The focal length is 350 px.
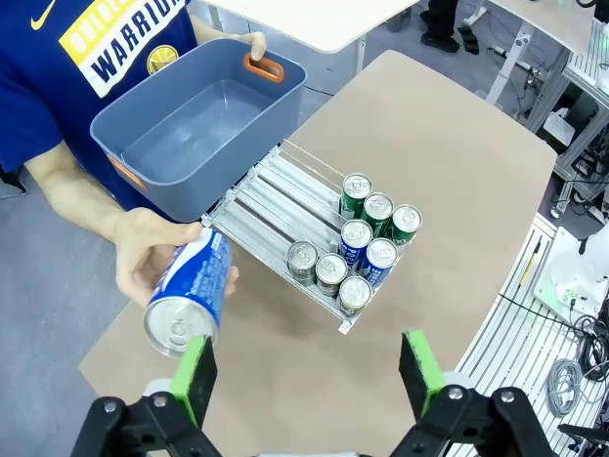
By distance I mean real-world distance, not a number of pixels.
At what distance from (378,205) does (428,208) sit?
0.210 m

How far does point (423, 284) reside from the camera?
676 mm

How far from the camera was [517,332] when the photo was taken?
0.750 m

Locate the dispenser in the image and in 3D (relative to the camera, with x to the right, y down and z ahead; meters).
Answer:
(263,199), at (-0.088, -0.062, 0.754)

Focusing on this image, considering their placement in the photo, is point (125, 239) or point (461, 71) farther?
point (461, 71)

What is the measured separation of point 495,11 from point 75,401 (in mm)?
4329

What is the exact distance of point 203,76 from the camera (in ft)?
1.816

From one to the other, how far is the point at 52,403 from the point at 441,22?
11.166 feet

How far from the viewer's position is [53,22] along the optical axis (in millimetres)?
335

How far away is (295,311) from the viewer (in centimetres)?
66.3

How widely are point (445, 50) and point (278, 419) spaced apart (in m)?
2.608

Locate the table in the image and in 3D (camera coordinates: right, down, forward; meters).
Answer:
[453, 140], at (0.372, -0.222, 0.812)

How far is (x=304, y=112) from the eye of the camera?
202.3 centimetres

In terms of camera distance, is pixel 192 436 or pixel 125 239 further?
pixel 125 239

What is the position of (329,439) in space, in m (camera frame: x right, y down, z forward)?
(0.046, 0.387, 0.564)

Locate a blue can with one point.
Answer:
(194, 286)

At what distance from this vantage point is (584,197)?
160.7cm

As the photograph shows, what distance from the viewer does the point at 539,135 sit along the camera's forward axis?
1673 millimetres

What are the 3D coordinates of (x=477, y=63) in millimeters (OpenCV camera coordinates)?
(1284, -1229, 2207)

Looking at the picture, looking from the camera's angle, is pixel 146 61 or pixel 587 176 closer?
pixel 146 61
